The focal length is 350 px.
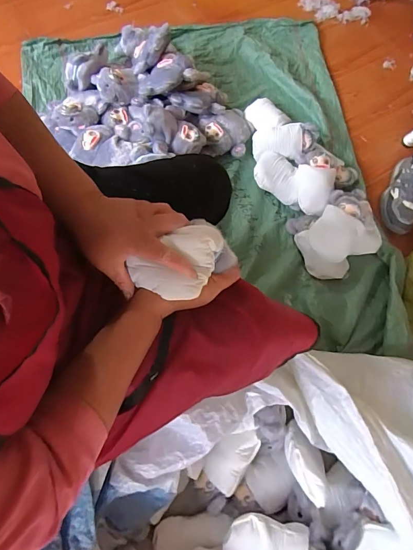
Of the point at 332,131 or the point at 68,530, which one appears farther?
the point at 332,131

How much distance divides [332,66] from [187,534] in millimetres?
1349

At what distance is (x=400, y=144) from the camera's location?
42.73 inches

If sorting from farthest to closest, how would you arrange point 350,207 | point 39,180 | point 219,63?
1. point 219,63
2. point 350,207
3. point 39,180

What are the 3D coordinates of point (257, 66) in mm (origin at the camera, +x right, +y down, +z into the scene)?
(168, -699, 1063)

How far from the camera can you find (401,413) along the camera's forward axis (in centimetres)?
73.7

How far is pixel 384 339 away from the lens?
0.92 meters

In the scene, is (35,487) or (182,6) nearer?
(35,487)

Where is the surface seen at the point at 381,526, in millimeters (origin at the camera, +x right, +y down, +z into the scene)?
(303, 430, 742)

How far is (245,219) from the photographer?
97.3 centimetres

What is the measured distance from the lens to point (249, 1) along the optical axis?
1.12 meters

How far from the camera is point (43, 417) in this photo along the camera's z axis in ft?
1.16

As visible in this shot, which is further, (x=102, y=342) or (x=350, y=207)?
(x=350, y=207)

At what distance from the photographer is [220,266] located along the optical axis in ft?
1.45

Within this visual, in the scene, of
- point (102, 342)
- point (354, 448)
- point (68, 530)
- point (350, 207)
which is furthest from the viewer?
point (350, 207)

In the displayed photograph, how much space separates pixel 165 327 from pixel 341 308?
0.63 meters

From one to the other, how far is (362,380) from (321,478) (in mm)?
204

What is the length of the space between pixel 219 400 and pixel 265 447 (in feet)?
0.71

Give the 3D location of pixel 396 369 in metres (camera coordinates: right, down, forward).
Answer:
(0.384, 0.178, 0.802)

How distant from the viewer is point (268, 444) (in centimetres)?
82.3

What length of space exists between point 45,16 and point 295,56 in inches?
34.29

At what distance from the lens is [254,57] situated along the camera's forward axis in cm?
105.9

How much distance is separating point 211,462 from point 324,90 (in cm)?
110.4
